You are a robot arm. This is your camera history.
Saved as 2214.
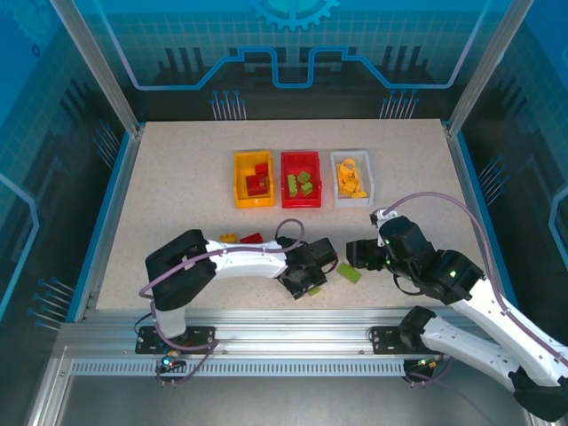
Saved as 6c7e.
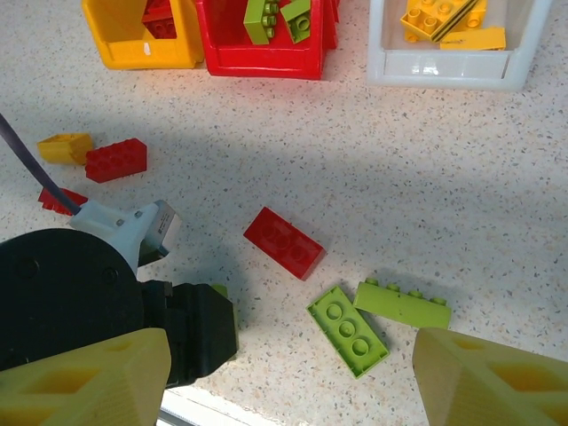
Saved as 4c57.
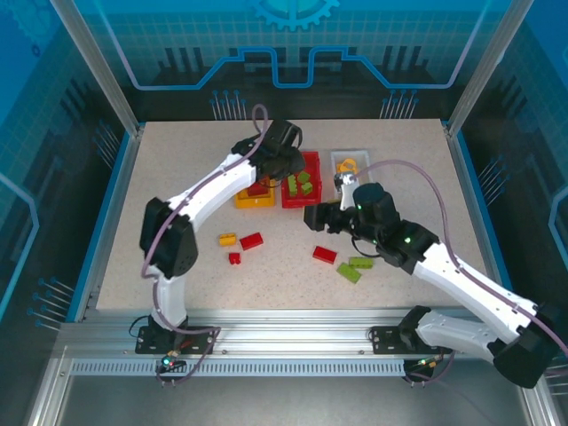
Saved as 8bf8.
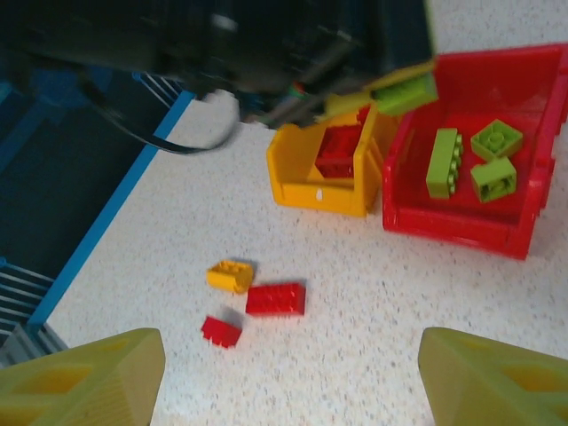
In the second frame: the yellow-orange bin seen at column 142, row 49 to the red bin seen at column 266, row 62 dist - 15.0 centimeters
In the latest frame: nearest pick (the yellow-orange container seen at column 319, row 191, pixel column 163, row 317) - The yellow-orange container seen at column 319, row 191
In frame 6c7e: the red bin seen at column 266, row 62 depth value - 32.7 centimeters
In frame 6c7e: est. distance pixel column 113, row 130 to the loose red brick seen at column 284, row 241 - 26.5 centimeters
